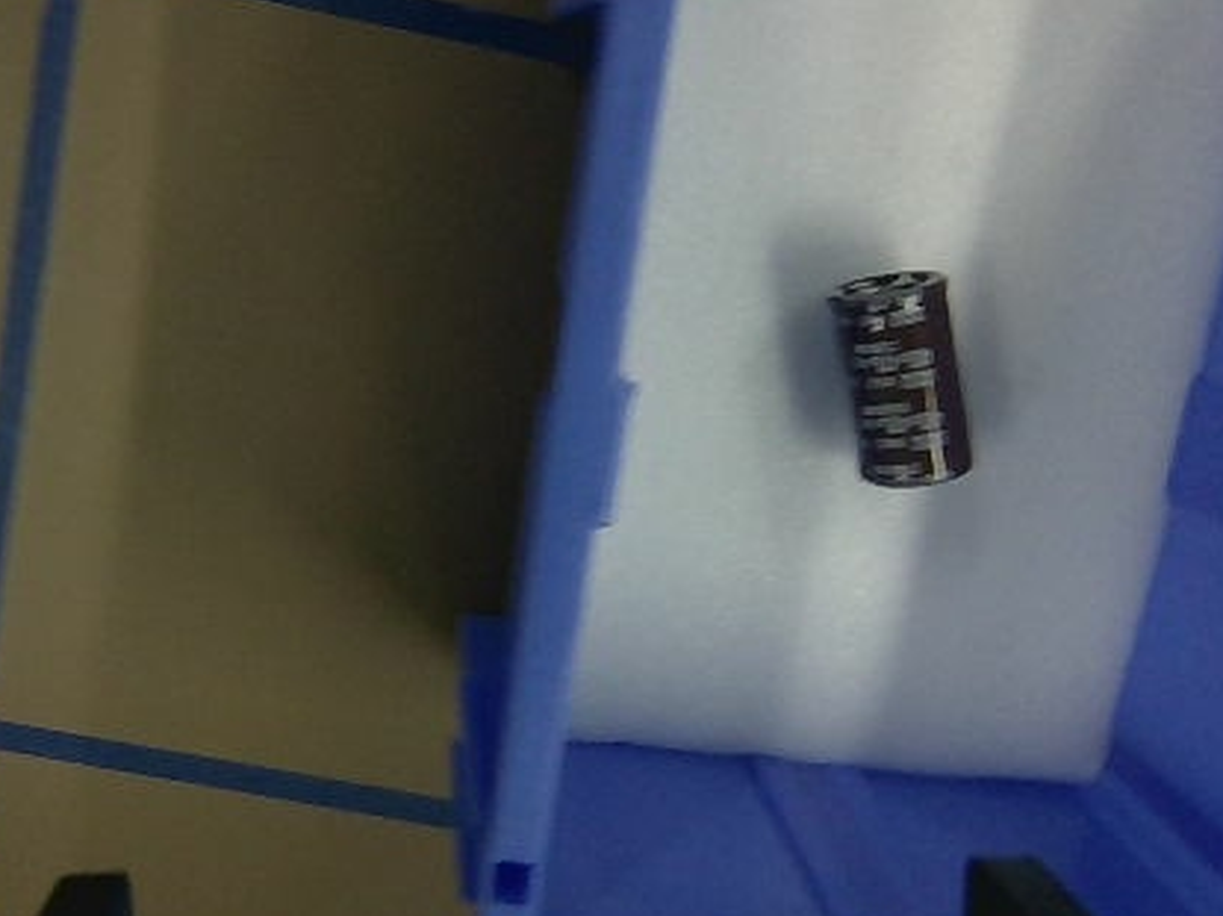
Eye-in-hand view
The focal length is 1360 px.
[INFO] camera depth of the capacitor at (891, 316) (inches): 14.4
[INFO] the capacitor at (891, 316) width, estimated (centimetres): 2.7
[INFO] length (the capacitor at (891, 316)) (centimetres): 5.9
